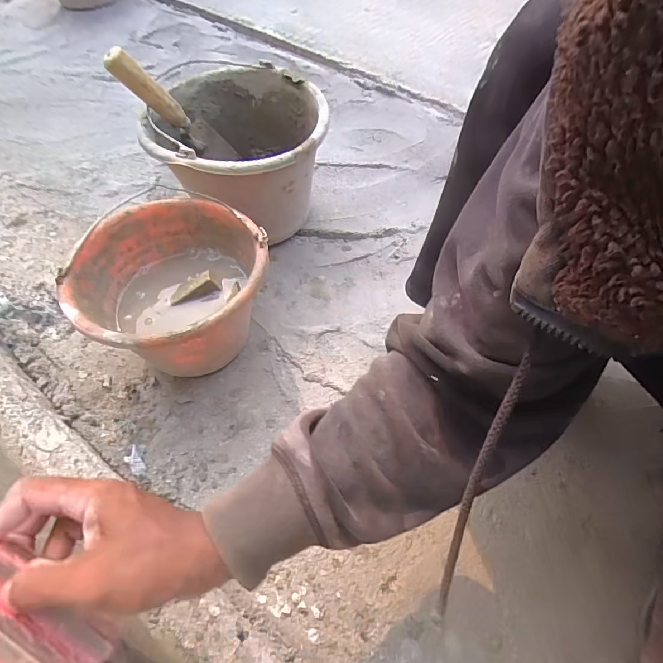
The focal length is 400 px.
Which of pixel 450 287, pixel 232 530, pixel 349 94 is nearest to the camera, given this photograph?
pixel 232 530

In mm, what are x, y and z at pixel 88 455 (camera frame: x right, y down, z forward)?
(-287, 146, 473)

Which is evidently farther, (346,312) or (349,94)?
(349,94)

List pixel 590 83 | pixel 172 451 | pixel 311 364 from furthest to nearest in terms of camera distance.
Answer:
pixel 311 364 > pixel 172 451 > pixel 590 83

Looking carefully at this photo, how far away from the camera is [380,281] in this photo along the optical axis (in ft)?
2.241

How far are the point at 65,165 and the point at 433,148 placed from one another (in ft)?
2.610

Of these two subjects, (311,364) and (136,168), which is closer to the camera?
(311,364)

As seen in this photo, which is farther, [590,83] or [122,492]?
[122,492]

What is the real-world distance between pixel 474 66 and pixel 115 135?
2.948ft

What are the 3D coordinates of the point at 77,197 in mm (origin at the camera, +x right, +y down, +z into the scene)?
(-512, -271, 809)

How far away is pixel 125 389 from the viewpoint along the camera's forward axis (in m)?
0.588

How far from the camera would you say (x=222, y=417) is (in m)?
0.559

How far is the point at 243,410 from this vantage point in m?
0.564

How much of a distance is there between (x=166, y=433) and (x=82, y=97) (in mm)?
956

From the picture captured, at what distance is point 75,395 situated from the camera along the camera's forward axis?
0.568 m

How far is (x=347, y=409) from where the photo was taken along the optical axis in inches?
11.65

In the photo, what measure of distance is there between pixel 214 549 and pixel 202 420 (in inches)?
12.96

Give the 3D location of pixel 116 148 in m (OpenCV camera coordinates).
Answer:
(-0.468, -0.400, 0.874)

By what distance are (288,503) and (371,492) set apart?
0.190 ft

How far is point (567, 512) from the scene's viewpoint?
47.5 centimetres

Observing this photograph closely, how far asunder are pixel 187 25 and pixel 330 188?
910 millimetres

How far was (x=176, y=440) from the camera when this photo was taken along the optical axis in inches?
21.19

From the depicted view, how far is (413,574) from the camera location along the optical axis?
0.453 meters
